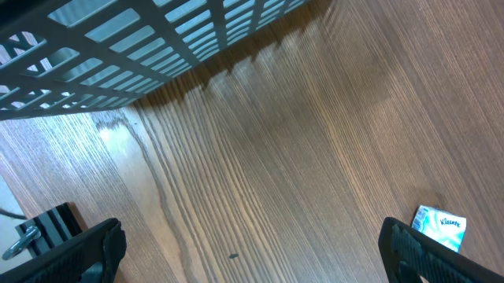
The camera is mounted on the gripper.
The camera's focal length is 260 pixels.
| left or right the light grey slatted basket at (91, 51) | left |
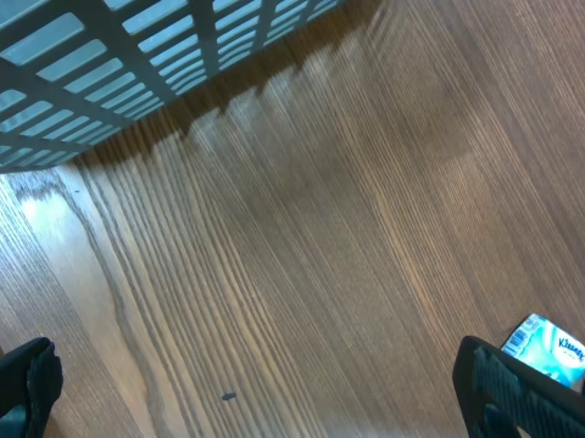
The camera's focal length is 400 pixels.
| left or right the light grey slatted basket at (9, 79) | left |
